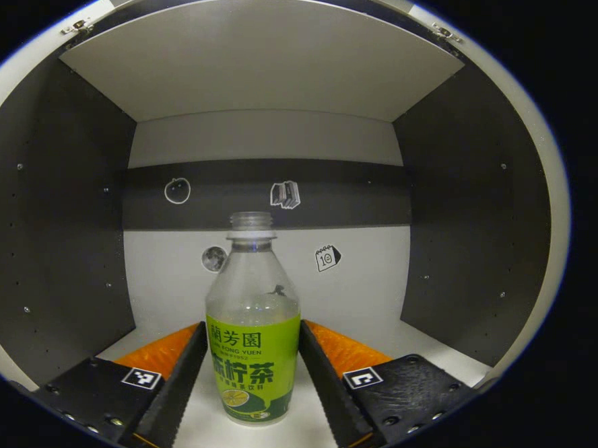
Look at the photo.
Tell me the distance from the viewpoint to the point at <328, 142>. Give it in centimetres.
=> around 33.1cm
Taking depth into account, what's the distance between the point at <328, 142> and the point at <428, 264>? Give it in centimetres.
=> around 27.5cm
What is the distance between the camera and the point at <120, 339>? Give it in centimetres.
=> around 19.9cm
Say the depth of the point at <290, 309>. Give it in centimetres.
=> around 11.6cm
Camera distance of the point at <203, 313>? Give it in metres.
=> around 0.281m
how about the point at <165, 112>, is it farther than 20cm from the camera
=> yep
